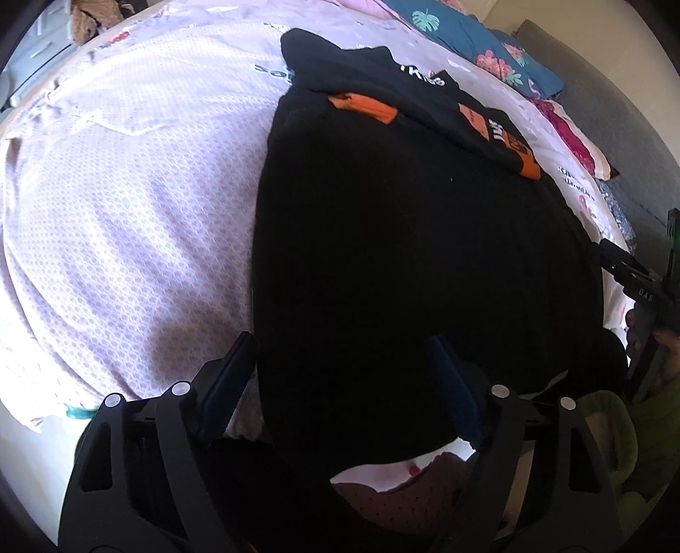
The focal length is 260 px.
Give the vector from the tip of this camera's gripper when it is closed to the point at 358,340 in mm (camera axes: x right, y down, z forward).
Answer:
(9, -5, -20)

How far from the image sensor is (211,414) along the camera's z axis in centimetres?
6.5

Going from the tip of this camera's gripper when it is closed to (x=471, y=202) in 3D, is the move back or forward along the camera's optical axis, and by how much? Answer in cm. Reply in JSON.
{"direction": "forward", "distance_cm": 4.5}

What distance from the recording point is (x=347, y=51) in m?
0.262

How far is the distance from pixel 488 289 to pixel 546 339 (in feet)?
0.280

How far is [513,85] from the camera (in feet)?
2.682

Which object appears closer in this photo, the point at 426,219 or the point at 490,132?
the point at 426,219

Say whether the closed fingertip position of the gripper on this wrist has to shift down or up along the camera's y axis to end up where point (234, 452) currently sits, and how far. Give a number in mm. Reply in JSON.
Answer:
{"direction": "down", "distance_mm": 50}

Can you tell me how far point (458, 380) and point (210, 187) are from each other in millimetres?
143

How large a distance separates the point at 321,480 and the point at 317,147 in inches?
6.79

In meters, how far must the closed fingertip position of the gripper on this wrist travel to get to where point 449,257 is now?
0.079

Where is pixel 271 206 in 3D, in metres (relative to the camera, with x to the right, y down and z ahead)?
(-0.032, -0.030, 0.117)

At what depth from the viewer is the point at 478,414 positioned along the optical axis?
2.41 inches

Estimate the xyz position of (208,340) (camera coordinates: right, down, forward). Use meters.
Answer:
(-0.057, 0.030, 0.101)

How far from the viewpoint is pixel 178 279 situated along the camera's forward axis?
10.2 centimetres

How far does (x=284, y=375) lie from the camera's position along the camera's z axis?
10.2 cm

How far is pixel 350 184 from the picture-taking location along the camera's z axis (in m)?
0.134

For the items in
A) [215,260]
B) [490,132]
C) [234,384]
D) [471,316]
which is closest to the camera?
[234,384]

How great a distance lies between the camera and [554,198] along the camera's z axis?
0.268m

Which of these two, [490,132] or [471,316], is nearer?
[471,316]

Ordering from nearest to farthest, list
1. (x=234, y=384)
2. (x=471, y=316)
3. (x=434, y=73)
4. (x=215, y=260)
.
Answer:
(x=234, y=384), (x=215, y=260), (x=471, y=316), (x=434, y=73)

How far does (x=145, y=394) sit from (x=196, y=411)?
0.049 m

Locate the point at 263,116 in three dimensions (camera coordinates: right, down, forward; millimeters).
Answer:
(-54, -110, 159)

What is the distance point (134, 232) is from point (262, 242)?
6.7cm

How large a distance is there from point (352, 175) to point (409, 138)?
91mm

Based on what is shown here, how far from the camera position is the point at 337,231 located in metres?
0.123

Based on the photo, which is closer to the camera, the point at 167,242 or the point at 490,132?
the point at 167,242
